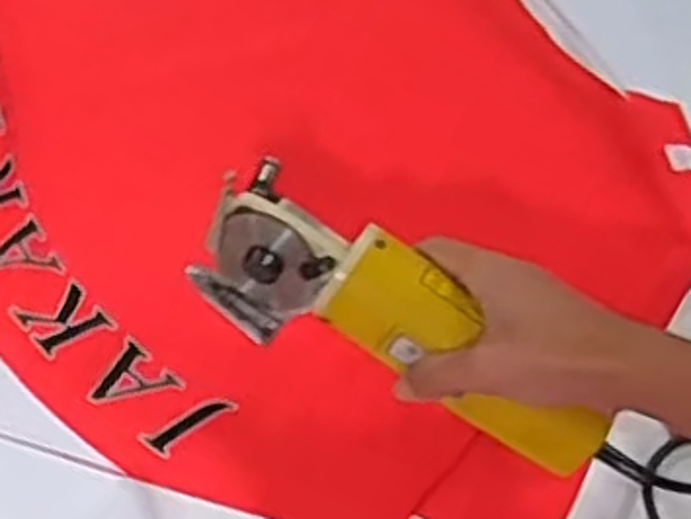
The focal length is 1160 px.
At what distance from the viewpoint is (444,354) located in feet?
2.029

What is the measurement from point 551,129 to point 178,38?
267mm

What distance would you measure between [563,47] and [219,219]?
1.041 feet

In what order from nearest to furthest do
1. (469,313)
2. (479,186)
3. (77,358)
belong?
(469,313) < (77,358) < (479,186)

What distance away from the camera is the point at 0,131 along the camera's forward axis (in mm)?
770

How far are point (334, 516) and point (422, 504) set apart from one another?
0.164 ft

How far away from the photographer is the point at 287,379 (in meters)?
0.694

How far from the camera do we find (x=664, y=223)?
77.1cm

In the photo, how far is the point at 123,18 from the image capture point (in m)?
0.828

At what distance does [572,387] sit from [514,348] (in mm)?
34

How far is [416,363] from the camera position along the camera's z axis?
2.043 feet

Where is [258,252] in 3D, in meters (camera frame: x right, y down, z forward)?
(-0.048, -0.004, 0.641)

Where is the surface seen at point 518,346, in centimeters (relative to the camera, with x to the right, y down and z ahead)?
(8.6, 4.4, 59.9)

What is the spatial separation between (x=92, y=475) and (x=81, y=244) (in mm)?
157

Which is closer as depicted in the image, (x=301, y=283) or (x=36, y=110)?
(x=301, y=283)

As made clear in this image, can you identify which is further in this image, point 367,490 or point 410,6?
point 410,6

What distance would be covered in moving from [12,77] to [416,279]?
34.5 centimetres

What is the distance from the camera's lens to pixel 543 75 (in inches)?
32.02

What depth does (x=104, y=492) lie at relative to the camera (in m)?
0.657

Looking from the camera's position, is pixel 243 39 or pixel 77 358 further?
pixel 243 39

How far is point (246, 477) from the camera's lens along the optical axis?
0.671 m

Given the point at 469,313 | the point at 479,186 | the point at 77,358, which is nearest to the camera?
the point at 469,313

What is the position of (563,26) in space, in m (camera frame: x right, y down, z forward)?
(0.151, -0.164, 0.843)
